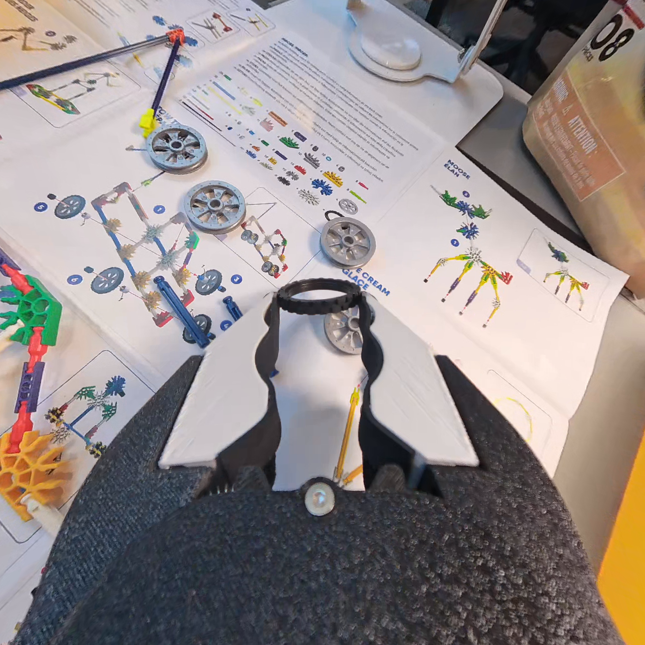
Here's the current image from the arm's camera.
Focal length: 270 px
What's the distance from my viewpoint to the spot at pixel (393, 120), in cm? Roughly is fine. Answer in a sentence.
Seen from the camera, the spot at pixel (393, 120) lies at a depth of 24cm.
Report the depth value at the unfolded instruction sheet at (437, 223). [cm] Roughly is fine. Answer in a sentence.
The unfolded instruction sheet at (437, 223) has a depth from the camera of 21cm.
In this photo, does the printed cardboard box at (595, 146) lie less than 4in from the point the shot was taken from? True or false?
False.
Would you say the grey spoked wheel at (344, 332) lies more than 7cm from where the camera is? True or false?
True.
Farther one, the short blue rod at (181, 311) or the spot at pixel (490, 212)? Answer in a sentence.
When the short blue rod at (181, 311) and the spot at pixel (490, 212) are compared by camera distance, the farther is the spot at pixel (490, 212).
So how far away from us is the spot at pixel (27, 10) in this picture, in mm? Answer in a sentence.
Relative to the camera, the spot at pixel (27, 10) sits at a depth of 211mm.
